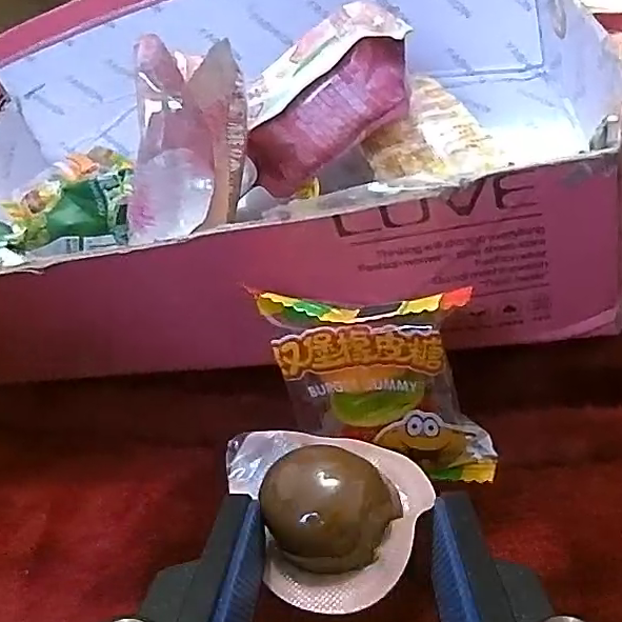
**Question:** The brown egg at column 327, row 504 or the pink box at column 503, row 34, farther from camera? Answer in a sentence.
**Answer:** The pink box sits farther back.

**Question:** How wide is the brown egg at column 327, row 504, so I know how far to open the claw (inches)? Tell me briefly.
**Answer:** Around 1.0 inches, I'd say.

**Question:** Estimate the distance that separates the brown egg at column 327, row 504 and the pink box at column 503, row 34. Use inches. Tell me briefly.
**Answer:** Looks like 8.8 inches.

